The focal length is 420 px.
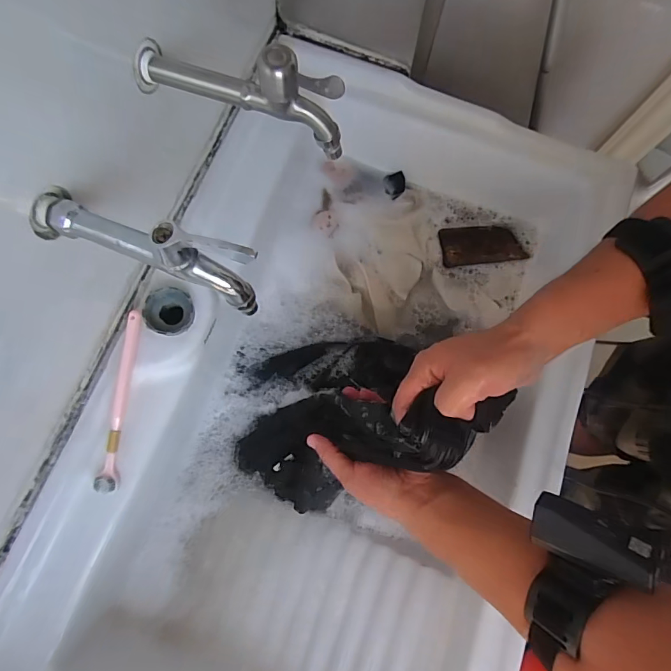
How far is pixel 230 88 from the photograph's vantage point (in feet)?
1.12

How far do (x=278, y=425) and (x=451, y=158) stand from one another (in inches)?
17.37

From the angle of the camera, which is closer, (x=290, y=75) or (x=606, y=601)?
(x=606, y=601)

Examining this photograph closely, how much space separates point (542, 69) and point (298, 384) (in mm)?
686

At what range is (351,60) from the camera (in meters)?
0.56

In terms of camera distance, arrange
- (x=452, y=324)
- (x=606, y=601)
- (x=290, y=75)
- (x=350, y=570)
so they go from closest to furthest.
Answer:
(x=606, y=601)
(x=290, y=75)
(x=350, y=570)
(x=452, y=324)

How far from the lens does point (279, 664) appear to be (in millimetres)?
465

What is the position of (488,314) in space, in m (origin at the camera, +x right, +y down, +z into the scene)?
(0.221, -0.030, 0.608)

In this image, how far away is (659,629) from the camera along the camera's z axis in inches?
9.54

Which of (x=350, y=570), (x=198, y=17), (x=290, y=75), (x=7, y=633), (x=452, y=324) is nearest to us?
(x=290, y=75)

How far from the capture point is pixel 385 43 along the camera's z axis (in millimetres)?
802

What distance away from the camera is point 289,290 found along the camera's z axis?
599 mm

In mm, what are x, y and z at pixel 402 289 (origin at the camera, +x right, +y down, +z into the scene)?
(100, -68, 624)

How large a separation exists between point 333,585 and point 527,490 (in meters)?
0.25

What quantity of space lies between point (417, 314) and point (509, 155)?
9.71 inches

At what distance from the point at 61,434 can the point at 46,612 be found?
18.2 cm

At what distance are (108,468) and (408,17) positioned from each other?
848 millimetres

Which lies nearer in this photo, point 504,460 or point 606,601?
point 606,601

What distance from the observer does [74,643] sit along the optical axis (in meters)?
0.43

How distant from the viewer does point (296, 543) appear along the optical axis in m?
0.52

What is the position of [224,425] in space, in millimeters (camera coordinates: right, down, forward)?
(-149, 121, 565)

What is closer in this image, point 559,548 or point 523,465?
point 559,548

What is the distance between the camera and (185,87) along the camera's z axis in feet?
1.15
